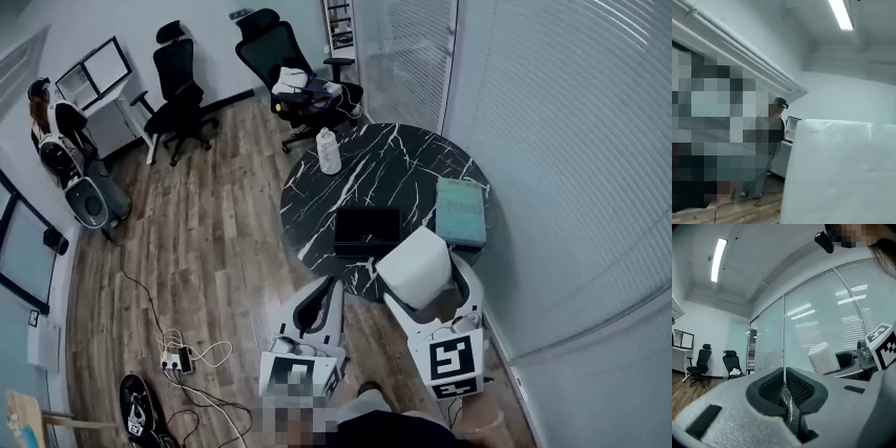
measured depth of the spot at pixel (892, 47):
2.88 meters.
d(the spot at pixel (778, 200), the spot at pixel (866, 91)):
2.62 meters.
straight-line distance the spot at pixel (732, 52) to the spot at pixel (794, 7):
1.62 meters.
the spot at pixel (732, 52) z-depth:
2.94 meters.
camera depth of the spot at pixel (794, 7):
3.40 meters.
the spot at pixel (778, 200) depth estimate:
2.63 meters.
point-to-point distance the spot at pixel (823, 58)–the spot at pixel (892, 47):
1.63 meters.
